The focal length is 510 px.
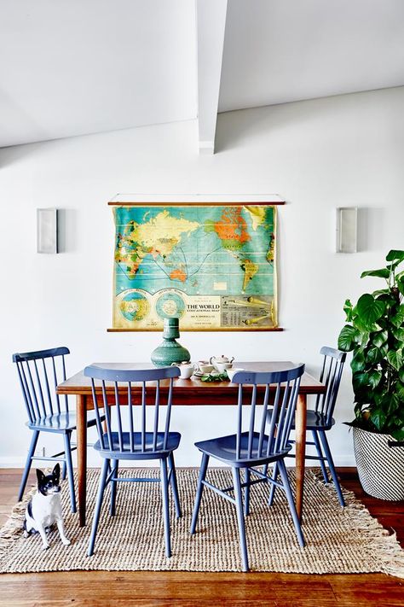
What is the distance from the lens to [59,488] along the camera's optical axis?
250cm

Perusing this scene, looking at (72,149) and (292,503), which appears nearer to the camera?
(292,503)

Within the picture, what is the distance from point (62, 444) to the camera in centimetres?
371

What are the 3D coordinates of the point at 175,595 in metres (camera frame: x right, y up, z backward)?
(-0.11, -1.24, -2.16)

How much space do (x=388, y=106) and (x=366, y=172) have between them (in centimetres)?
52

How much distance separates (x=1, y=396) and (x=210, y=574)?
7.02 feet

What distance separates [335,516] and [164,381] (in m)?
1.25

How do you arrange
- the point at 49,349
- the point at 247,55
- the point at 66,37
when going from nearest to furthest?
the point at 66,37 → the point at 247,55 → the point at 49,349

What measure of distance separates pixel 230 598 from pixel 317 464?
175cm

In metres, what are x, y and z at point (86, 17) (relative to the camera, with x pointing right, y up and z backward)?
(-0.52, 1.28, -2.28)

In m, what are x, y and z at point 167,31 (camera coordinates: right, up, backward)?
(-0.17, 1.33, -2.47)

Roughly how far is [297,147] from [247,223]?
0.67m

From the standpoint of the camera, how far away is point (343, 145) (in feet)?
12.2

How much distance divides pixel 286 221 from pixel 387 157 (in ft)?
2.88

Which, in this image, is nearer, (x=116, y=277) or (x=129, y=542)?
(x=129, y=542)

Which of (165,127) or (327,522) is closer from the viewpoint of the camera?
(327,522)

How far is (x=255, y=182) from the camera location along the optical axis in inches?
147

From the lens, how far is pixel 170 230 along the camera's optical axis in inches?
145

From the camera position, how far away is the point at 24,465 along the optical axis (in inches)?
145

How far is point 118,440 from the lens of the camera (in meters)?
2.66

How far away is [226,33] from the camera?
265 cm

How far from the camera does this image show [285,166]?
3.72 meters

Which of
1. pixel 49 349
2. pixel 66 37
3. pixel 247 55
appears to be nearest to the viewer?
pixel 66 37
